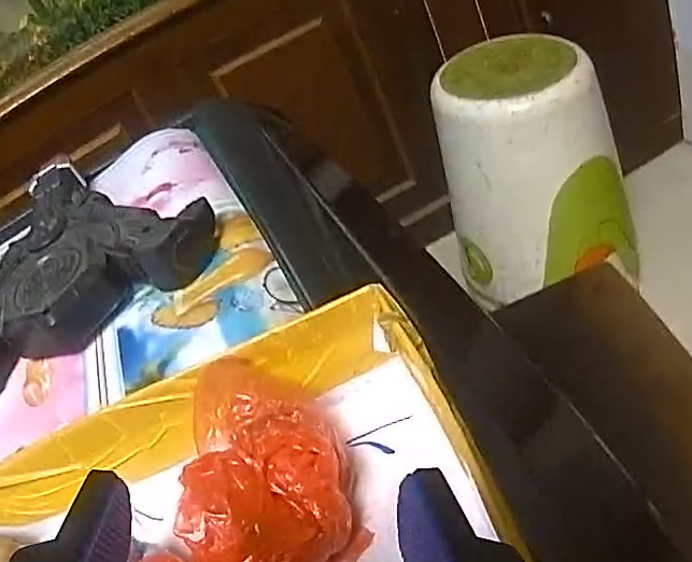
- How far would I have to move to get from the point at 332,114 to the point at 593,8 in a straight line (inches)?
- roughly 24.9 inches
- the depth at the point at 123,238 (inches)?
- roughly 14.7 inches
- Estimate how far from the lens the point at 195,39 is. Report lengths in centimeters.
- roughly 112.2 centimeters
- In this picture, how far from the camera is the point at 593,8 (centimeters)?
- roughly 133.2 centimeters
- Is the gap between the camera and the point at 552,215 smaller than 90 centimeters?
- nope
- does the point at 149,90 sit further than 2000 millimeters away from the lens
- nope
